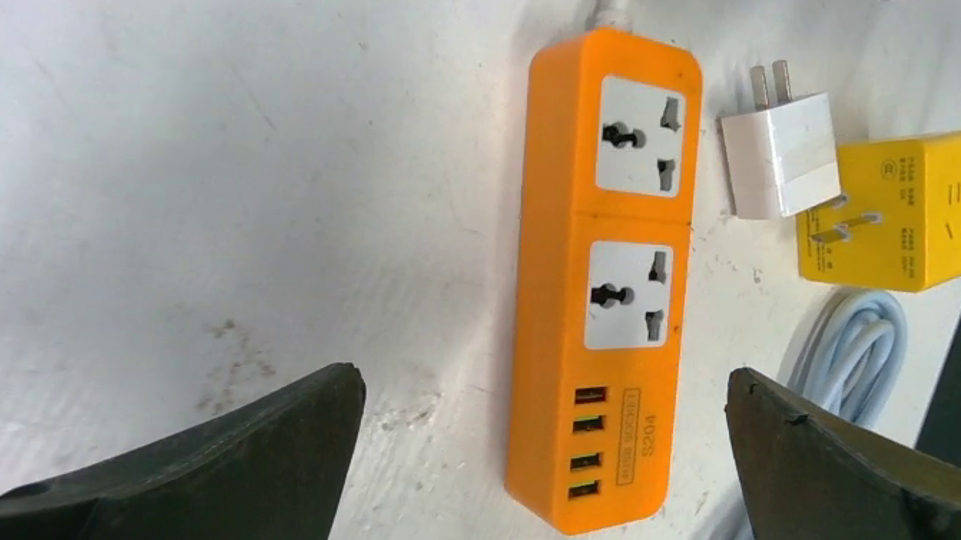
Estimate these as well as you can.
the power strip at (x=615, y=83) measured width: 5.5 cm.
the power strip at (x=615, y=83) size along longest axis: 15.5 cm.
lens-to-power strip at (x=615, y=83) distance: 18.3 cm.
